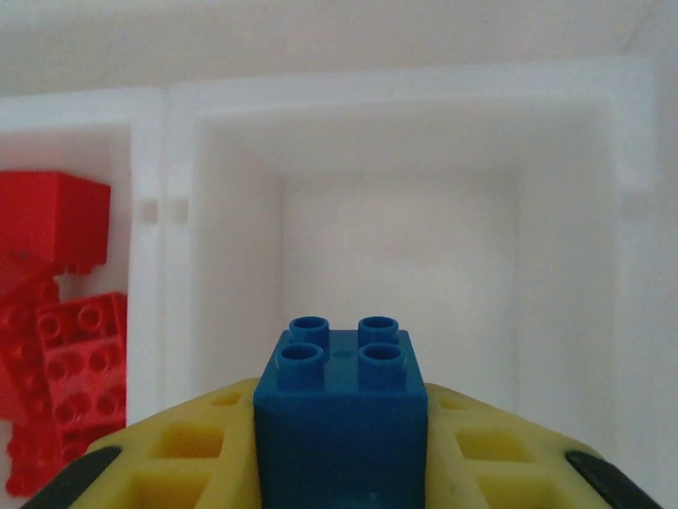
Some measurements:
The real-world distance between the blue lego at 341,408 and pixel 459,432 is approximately 2.0 centimeters.
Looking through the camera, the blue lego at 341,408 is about 7.1 centimeters away.
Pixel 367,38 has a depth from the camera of 18.3 centimeters.
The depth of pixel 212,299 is 12.0 centimeters.
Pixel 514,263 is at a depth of 16.7 centimeters.
